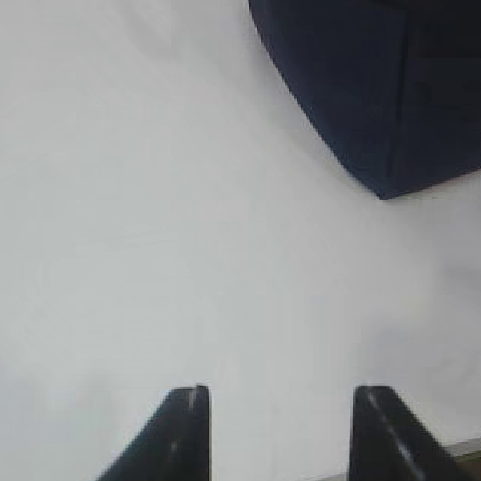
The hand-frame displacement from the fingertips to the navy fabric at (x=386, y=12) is 5 centimetres to the right, 5 centimetres up and 26 centimetres forward.
